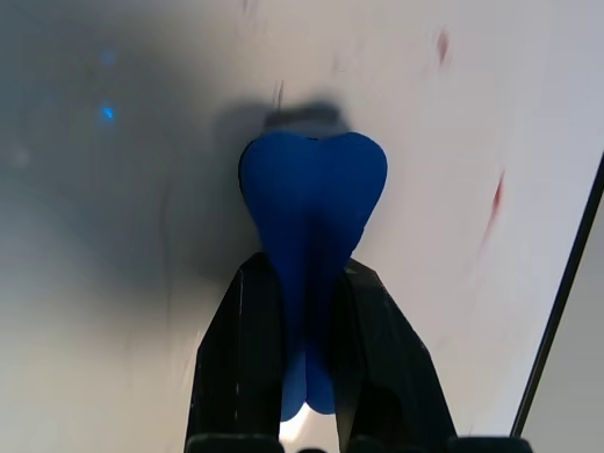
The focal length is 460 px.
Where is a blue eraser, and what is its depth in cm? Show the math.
Position in the image: (313, 192)
Endpoints: (313, 137), (313, 408)
Apparent size = 408 - 137 = 271 px
True size ≈ 6.4 cm
Distance = focal length * true size / apparent size = 460 * 6.4 / 271 = 10.9 cm
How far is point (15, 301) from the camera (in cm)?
10.5
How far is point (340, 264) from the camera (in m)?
0.103
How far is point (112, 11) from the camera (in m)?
0.093
